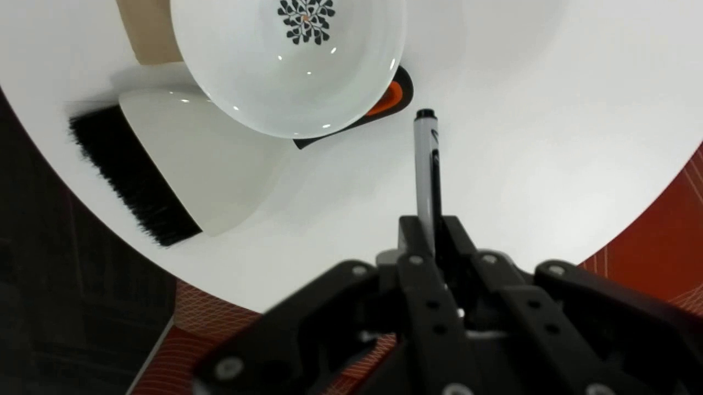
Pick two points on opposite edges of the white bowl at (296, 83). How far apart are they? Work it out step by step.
True size ≈ 12.8 cm
Opposite edges: (189, 69), (396, 69)
Size in pixels = 396 - 189 = 207 px
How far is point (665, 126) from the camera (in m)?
0.33
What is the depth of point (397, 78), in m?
0.31
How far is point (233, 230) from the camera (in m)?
0.41
